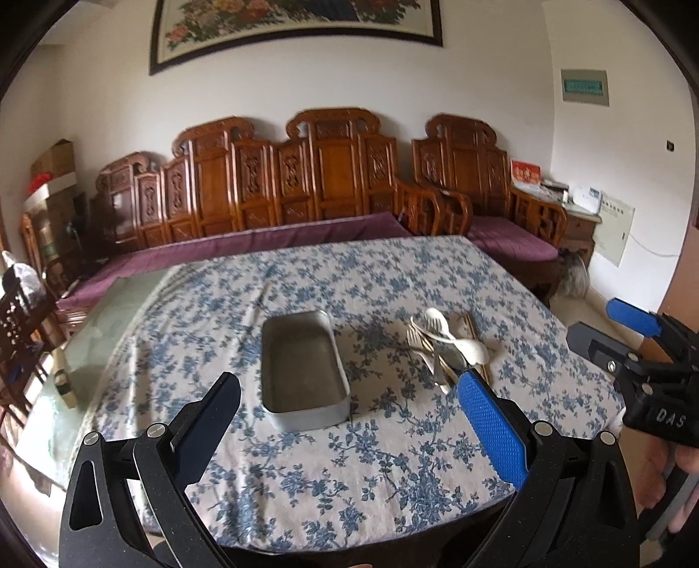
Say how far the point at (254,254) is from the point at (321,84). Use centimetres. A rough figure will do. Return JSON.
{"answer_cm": 111}

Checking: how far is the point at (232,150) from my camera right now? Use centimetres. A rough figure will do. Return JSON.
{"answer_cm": 124}

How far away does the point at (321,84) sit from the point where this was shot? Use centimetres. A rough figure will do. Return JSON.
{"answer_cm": 116}

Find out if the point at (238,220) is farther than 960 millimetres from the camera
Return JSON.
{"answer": true}

